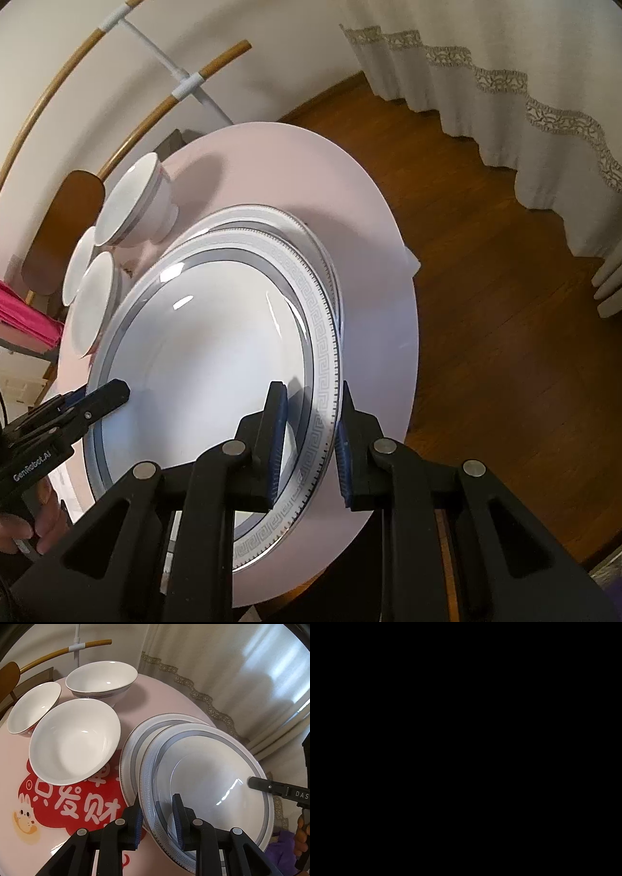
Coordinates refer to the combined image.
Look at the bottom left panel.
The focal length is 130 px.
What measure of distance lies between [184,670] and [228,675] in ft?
1.272

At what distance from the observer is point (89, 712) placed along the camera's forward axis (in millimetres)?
177

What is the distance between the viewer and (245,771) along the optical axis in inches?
6.04

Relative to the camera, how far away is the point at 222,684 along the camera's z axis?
2.421ft

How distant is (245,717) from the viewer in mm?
686

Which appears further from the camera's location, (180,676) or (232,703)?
(180,676)

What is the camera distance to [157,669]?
1139 mm

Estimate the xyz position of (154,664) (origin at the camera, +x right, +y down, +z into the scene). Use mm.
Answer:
(-9, -870, 1131)

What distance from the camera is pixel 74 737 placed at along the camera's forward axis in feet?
0.551

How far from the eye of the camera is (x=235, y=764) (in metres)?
0.160

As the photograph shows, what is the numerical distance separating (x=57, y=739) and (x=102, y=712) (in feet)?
0.261

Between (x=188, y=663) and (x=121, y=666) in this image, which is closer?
(x=121, y=666)

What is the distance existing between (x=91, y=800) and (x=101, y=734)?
97mm

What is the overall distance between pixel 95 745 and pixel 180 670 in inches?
42.34

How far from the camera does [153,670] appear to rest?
3.880 ft

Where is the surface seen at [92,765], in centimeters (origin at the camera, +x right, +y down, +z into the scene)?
(-8.0, 1.9, 15.5)

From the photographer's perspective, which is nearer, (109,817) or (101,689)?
(109,817)
